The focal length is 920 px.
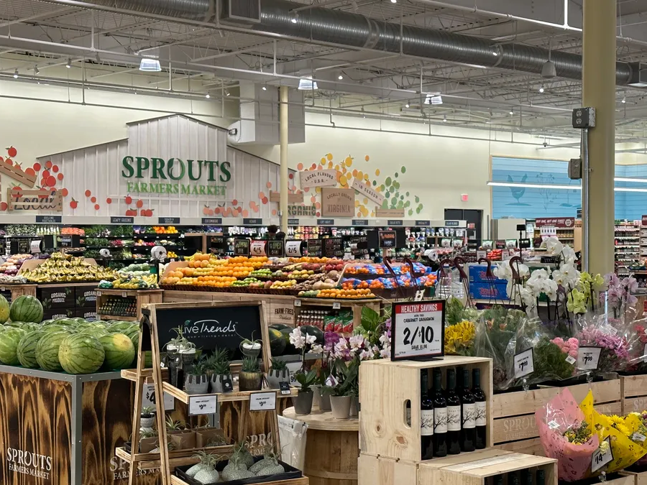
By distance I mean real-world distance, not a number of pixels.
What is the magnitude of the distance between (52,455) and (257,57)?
15.4 meters

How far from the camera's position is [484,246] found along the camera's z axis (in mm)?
18920

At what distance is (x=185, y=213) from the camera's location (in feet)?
68.4

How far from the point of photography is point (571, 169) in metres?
7.66

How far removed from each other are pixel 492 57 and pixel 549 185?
44.2 ft

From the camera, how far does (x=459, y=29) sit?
16.8 m

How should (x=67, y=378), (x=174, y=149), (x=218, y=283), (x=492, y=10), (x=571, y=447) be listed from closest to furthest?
(x=571, y=447), (x=67, y=378), (x=218, y=283), (x=492, y=10), (x=174, y=149)

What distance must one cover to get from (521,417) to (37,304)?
154 inches

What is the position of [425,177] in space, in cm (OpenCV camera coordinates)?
(289, -185, 2597)

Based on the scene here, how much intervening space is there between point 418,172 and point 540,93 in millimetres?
4429

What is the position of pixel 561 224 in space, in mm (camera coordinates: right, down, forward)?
(5213, -393, 20089)

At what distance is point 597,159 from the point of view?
7.57 meters

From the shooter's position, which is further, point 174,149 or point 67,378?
point 174,149

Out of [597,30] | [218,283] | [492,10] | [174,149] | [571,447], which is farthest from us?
[174,149]

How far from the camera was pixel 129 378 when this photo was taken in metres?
4.48

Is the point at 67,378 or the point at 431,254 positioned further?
the point at 431,254

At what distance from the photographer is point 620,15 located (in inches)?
546

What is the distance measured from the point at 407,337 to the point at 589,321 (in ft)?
4.35

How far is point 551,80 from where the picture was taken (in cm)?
2089

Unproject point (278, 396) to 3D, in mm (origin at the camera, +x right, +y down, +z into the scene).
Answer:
(-213, 732, 4366)

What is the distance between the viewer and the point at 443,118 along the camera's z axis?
80.2 feet

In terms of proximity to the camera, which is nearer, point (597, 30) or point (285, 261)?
point (597, 30)

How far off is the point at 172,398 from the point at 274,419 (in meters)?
0.51
